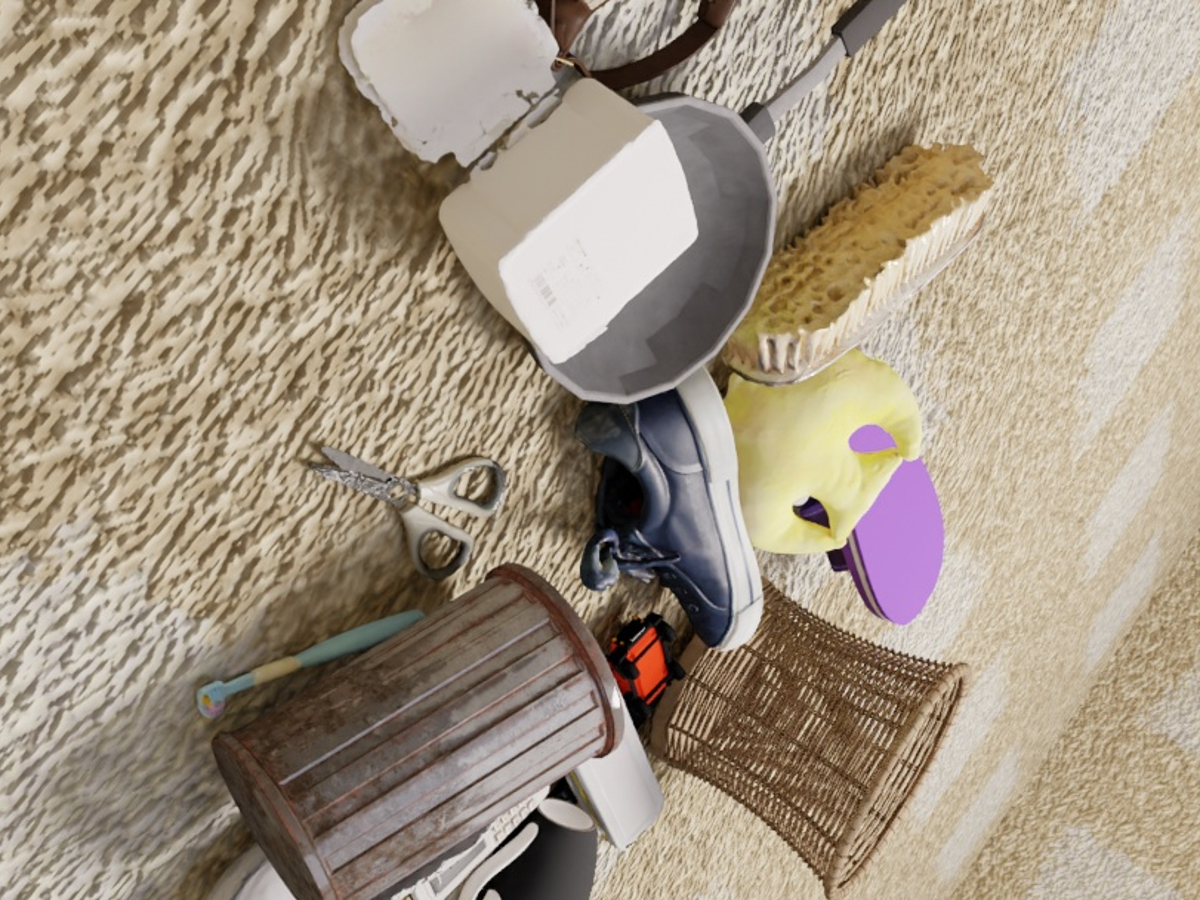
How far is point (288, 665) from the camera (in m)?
0.76
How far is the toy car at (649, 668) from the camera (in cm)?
105.1
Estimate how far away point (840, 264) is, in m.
0.94
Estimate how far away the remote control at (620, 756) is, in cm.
111.2
